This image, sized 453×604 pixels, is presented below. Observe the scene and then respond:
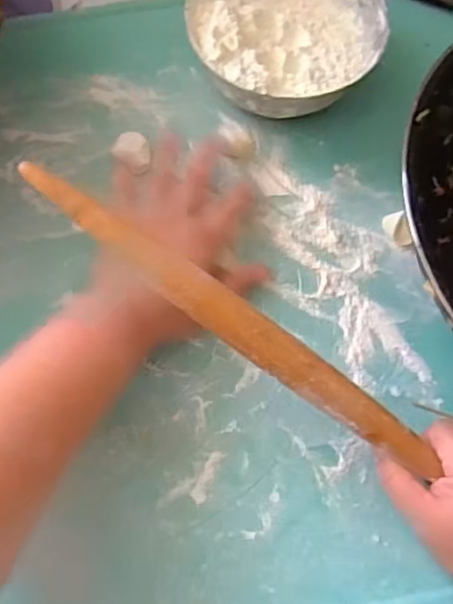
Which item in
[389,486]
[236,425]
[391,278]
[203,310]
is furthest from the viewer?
[391,278]

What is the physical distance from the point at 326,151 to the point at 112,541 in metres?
0.324

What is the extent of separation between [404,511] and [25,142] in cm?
37.5

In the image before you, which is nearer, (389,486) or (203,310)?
(203,310)

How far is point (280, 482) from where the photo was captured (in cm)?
39.9

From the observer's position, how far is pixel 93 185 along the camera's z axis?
459 millimetres

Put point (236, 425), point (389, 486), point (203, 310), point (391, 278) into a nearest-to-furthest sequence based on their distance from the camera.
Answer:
1. point (203, 310)
2. point (389, 486)
3. point (236, 425)
4. point (391, 278)

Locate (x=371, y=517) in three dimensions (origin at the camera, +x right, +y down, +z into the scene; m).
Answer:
(0.092, 0.138, 0.397)

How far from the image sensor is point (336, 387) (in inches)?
13.50

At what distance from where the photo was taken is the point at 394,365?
42.9 cm

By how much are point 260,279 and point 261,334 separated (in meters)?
0.109

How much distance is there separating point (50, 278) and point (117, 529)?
0.581 ft

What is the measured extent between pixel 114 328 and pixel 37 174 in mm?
93

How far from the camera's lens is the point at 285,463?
0.403 m

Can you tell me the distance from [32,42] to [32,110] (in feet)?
0.211

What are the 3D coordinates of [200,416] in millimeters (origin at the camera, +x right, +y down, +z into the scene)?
(-18, 77, 407)

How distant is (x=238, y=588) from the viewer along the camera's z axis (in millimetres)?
379

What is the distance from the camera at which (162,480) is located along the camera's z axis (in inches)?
15.54

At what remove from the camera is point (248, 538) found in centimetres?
38.8

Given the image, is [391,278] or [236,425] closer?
[236,425]

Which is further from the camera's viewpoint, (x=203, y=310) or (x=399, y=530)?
(x=399, y=530)

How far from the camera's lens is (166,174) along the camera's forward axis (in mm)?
434

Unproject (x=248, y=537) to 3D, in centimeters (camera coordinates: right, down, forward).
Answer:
(1.4, 14.9, 38.8)
